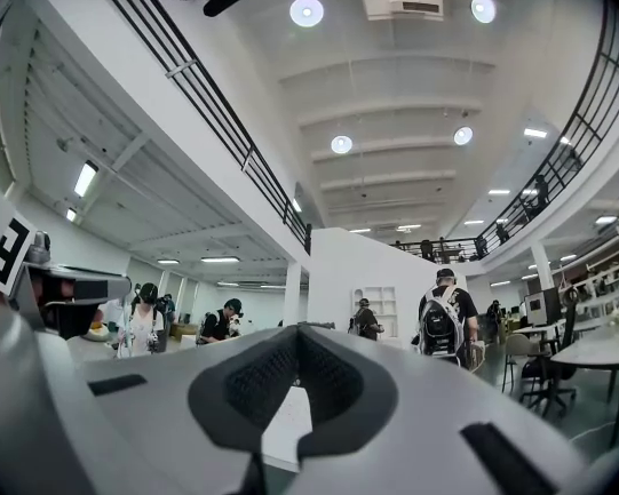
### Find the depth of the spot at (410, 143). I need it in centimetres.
The depth is 512.6 centimetres.

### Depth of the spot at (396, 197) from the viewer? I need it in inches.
301.8 inches.

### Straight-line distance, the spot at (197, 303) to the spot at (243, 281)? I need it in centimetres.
Looks like 287.1 centimetres.

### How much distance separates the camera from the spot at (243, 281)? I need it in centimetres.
752.0 centimetres or so.

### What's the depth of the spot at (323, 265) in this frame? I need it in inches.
195.0 inches, roughly.

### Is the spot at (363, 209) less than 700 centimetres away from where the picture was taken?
no

